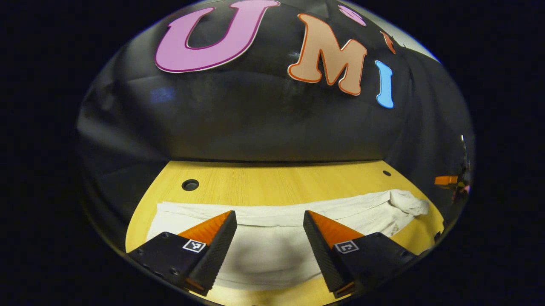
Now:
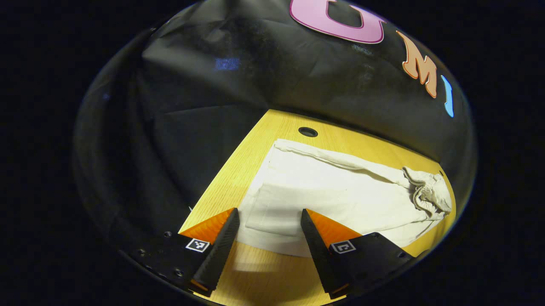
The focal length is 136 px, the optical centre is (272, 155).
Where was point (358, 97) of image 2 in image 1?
[235, 131]
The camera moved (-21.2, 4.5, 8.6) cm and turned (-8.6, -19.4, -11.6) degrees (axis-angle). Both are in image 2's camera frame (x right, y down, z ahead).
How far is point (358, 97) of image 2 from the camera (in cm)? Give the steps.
Match in image 1: (235, 131)
Lens distortion: too large to triangulate
Estimated depth ≈ 31.6 cm
